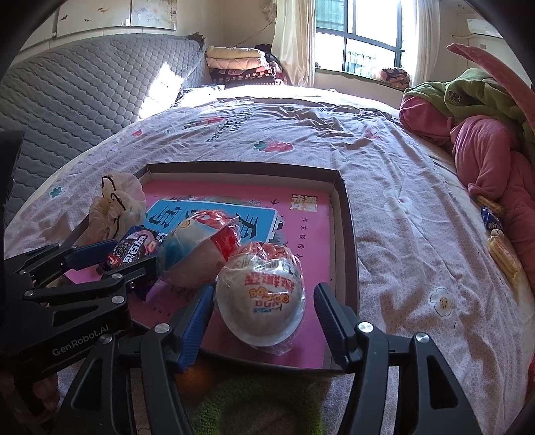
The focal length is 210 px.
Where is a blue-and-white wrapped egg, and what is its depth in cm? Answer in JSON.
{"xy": [197, 248], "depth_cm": 12.6}
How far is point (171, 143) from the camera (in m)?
0.396
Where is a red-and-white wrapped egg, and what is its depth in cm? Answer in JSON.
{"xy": [264, 294], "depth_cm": 9.5}
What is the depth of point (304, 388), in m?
0.090
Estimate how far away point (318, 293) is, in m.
0.106
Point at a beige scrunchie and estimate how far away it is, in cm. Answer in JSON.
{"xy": [114, 207], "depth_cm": 18.9}
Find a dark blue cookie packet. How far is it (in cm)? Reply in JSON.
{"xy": [134, 249], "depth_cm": 15.4}
